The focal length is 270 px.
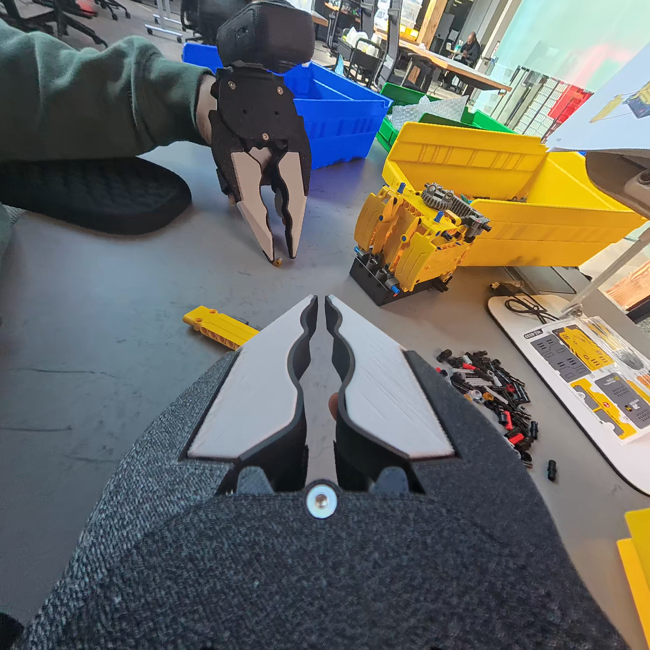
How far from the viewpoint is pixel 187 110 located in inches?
10.50

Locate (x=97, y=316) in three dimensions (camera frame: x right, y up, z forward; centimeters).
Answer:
(-17.4, 0.7, 20.9)

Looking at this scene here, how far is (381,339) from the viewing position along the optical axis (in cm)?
10.2

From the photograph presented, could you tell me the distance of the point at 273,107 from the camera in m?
0.253

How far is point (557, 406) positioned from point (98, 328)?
40.6cm

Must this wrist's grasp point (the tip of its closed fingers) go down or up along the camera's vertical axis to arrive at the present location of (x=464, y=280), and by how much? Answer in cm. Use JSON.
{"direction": "up", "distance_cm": 4.6}

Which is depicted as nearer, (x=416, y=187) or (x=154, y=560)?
(x=154, y=560)

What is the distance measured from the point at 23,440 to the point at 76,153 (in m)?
0.273

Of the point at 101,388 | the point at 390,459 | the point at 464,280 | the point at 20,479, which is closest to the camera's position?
the point at 390,459

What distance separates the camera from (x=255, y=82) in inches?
9.54

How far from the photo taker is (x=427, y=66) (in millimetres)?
2783

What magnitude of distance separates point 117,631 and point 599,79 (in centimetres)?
541.7

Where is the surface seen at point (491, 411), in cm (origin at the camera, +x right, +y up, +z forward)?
(14.7, -7.7, 24.2)

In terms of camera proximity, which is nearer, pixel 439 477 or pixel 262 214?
pixel 439 477

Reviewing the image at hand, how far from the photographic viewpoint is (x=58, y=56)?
0.231 metres

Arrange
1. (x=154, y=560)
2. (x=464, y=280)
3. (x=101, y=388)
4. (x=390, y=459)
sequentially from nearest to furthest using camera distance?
(x=154, y=560), (x=390, y=459), (x=101, y=388), (x=464, y=280)

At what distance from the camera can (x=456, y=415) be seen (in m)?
0.073

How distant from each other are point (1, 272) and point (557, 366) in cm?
51.5

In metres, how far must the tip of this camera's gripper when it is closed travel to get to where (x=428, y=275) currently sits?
0.167

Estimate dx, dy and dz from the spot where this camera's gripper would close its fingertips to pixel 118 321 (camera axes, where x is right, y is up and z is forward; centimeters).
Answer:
(-15.9, -1.1, 5.8)

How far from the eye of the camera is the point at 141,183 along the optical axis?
0.967ft

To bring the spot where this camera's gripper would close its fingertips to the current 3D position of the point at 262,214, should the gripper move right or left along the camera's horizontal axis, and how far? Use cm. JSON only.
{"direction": "left", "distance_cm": 6.2}

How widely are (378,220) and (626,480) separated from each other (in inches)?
12.02

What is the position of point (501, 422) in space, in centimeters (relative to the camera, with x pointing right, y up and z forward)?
(15.1, -8.3, 23.3)

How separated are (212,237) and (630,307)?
2.697 metres

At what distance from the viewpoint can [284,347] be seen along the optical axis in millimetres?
97
